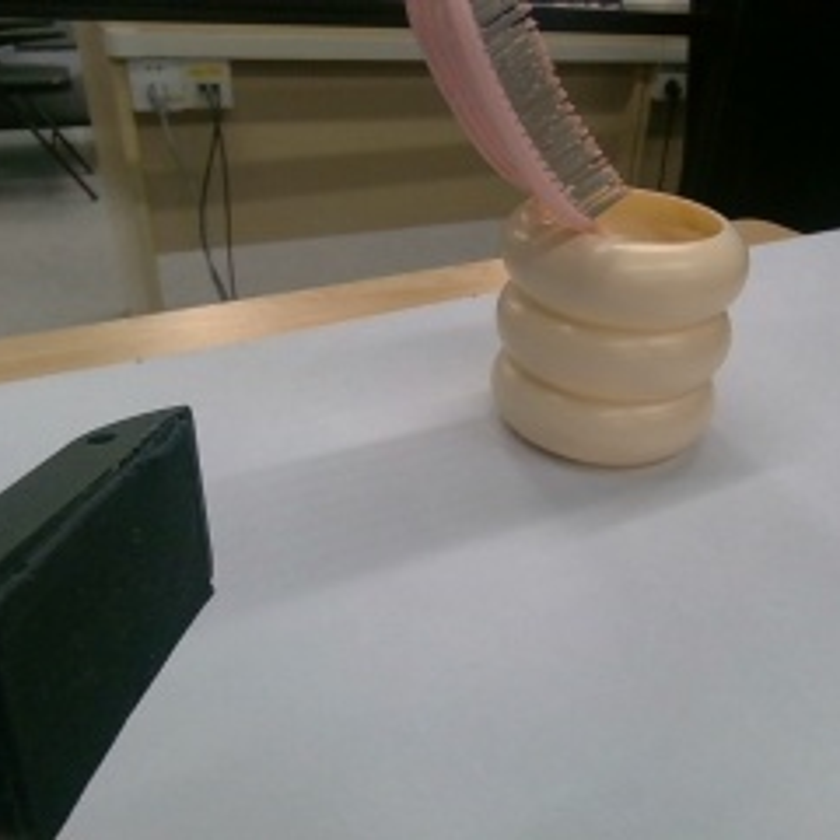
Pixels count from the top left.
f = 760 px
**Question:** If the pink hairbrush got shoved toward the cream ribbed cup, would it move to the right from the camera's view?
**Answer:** yes

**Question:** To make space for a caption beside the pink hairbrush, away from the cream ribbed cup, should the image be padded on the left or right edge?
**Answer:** left

